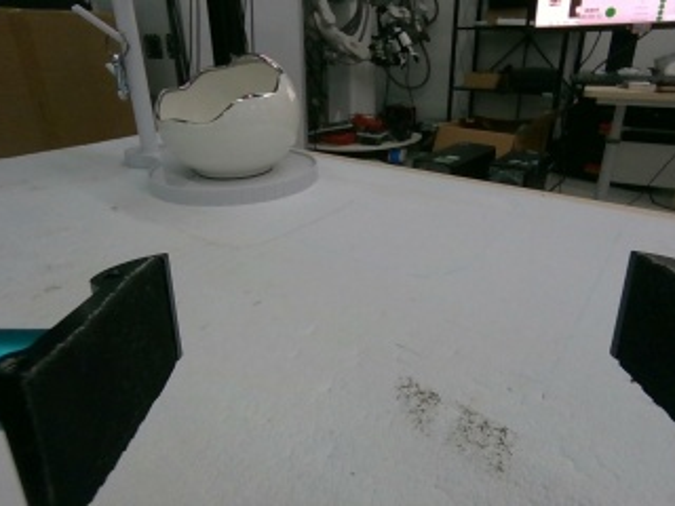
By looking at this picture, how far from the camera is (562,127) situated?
2.34 m

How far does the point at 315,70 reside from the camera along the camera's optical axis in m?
2.32

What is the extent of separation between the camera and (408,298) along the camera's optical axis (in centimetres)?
25.3

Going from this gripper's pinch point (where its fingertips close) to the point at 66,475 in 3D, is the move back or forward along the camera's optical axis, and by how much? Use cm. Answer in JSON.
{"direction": "back", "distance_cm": 5.7}

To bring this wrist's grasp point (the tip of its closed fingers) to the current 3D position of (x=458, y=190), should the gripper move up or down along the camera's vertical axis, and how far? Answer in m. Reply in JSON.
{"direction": "up", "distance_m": 0.063}

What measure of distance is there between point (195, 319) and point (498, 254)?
19.3 cm

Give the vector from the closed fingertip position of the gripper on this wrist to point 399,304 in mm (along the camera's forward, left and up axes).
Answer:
(135, -23, -21)

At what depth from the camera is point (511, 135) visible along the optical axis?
6.966ft

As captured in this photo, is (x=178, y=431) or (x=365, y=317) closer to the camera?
(x=178, y=431)

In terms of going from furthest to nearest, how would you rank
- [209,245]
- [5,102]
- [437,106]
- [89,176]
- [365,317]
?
[437,106] > [5,102] > [89,176] > [209,245] > [365,317]

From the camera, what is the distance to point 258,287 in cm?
27.0

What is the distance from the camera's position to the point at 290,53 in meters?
1.74

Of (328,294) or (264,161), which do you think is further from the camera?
(264,161)

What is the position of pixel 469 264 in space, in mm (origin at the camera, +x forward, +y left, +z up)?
(287, -83, -7)

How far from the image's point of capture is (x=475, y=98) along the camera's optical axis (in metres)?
2.85

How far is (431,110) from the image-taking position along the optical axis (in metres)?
2.95

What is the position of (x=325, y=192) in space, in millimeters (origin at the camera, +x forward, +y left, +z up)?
(426, 11, 56)

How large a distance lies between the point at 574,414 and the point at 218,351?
0.503 ft

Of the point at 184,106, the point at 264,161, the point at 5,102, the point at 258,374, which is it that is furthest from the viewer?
the point at 5,102

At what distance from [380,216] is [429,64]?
2762mm

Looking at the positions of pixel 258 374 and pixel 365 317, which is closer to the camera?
pixel 258 374

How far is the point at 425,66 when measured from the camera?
283.2cm

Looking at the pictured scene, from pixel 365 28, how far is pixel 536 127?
1002mm

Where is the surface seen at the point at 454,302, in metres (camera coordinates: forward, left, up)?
(0.247, -0.063, -0.027)

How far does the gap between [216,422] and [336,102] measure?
2.47 metres

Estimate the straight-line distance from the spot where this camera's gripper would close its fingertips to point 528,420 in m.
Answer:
0.10

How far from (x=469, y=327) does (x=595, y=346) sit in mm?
57
